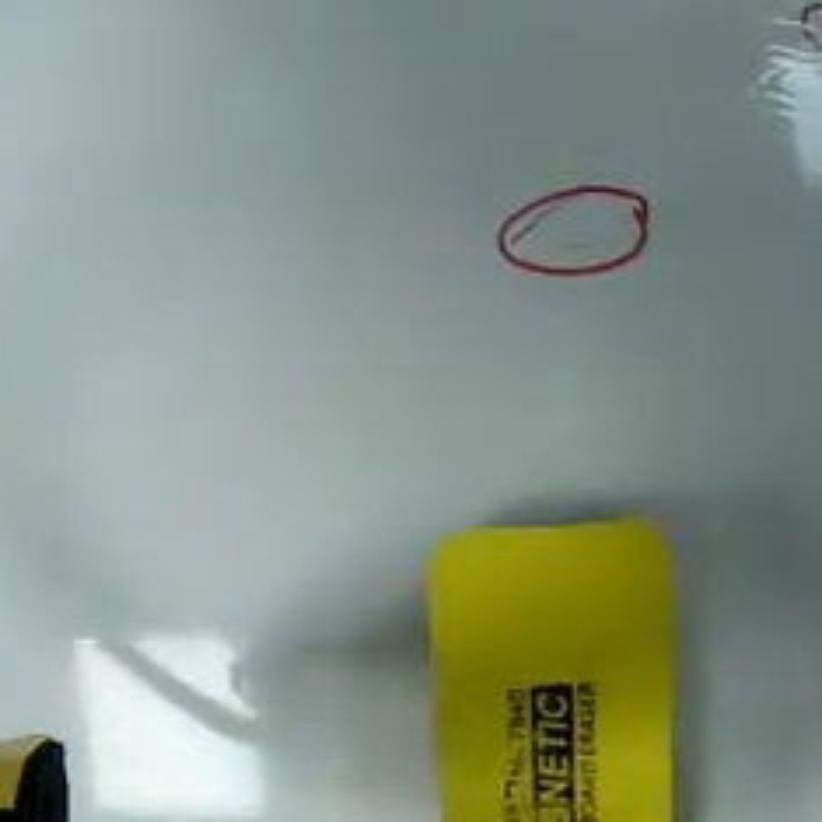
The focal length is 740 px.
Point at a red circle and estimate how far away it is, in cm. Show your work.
Pixel: (529, 211)
Edges: (498, 230), (648, 230)
Size in the image = 648 - 498 = 150 px
Real size ~ 3.9 cm
Distance from the camera = focal length * real size / size in the image = 740 * 3.9 / 150 = 19.2 cm
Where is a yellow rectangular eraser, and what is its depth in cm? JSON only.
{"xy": [554, 613], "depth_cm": 14.3}
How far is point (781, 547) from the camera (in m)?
0.171
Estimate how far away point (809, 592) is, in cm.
16.9
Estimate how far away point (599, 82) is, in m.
0.193
